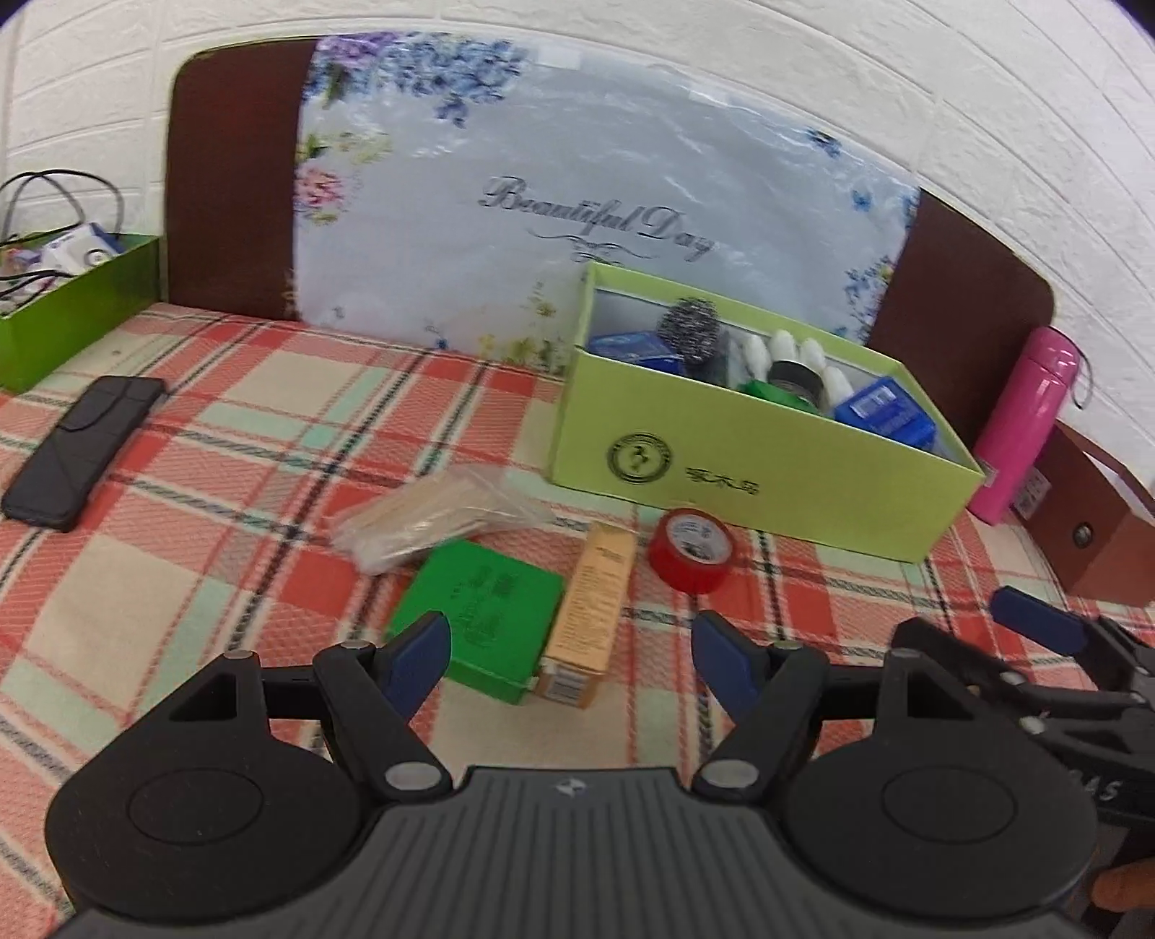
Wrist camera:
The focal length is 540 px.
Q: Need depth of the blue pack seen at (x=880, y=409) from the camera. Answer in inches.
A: about 12.2 inches
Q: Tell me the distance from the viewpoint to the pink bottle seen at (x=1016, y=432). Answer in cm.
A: about 37.0 centimeters
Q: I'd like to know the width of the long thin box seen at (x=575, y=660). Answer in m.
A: about 0.024 meters
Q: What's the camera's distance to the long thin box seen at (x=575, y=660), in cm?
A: about 19.7 centimeters
